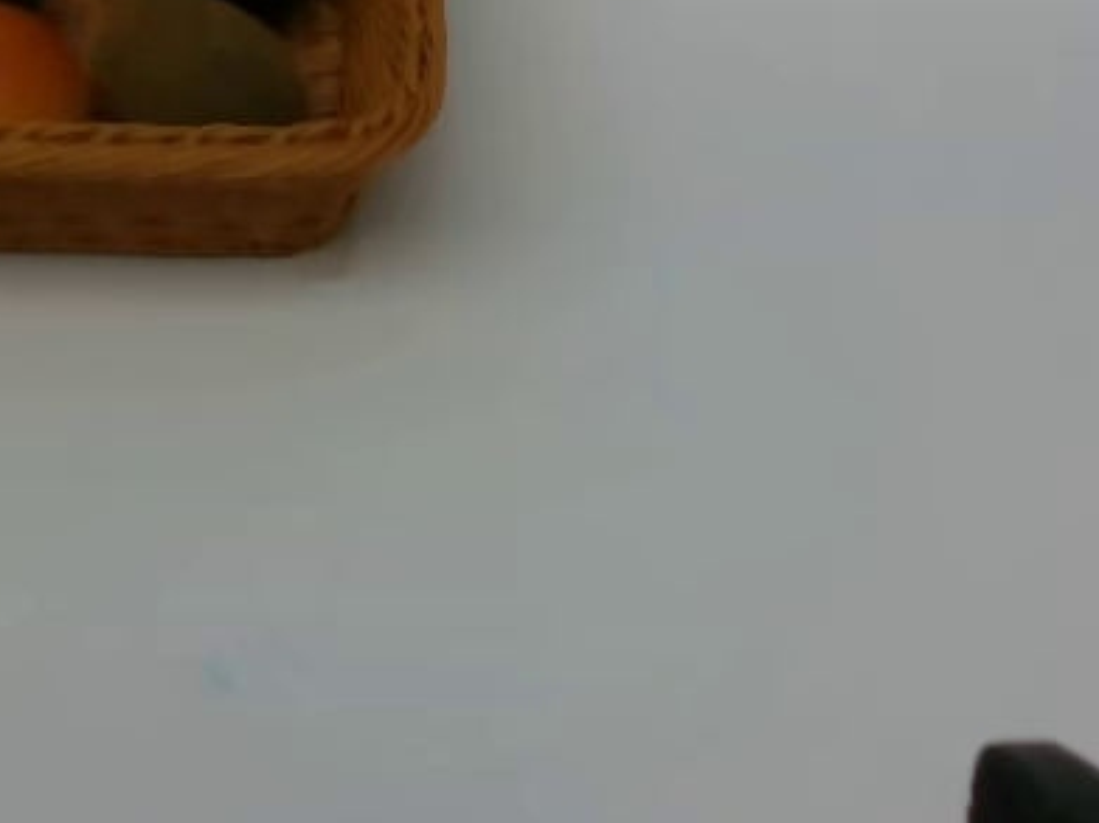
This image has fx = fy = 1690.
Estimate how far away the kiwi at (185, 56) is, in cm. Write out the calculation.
True size ≈ 6.3 cm
Opposite edges: (94, 56), (290, 56)
Size in pixels = 290 - 94 = 196 px
Depth = focal length · true size / size in pixels = 1690 · 6.3 / 196 = 54.3 cm
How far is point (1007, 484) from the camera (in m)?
0.48
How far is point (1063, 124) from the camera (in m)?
0.58
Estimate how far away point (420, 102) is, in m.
0.50
